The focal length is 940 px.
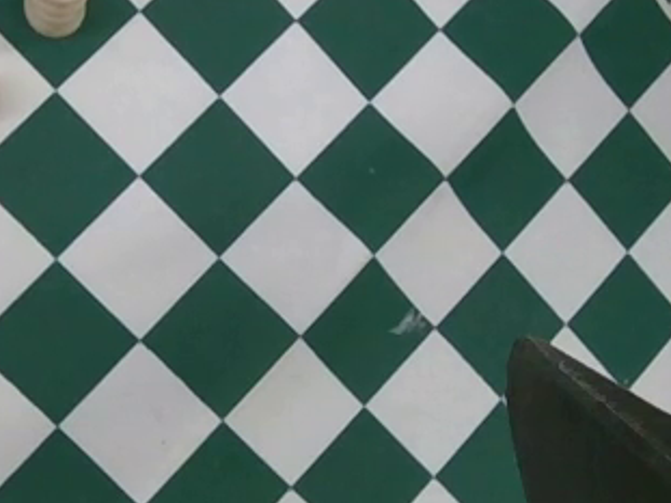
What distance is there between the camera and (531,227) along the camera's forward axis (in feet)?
1.121

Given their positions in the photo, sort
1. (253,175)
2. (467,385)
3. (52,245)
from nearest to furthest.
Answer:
(52,245), (253,175), (467,385)

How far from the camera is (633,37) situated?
13.93 inches

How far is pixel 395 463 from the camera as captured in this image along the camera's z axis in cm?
32.7

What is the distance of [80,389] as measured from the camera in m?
0.291

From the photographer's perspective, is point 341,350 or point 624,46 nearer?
point 341,350

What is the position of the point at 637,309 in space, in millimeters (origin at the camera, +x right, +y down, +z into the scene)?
(112, 22, 358)

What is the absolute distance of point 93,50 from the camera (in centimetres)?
29.0

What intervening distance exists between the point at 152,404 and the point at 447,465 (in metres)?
0.107

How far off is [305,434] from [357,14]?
0.470 feet

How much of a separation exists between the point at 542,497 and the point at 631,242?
0.788ft

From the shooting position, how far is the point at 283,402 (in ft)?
1.024

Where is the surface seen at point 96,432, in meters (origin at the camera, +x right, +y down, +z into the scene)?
(-0.076, 0.057, 0.292)

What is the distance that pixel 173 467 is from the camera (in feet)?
0.985

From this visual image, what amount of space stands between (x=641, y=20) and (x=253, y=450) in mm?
212

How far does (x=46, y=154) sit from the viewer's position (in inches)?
11.24

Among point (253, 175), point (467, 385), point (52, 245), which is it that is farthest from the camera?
point (467, 385)

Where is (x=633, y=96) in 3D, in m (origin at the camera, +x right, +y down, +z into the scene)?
(0.110, -0.058, 0.355)

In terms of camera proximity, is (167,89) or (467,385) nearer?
(167,89)

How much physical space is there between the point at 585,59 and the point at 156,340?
0.606 feet

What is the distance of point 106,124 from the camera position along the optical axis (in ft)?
0.956
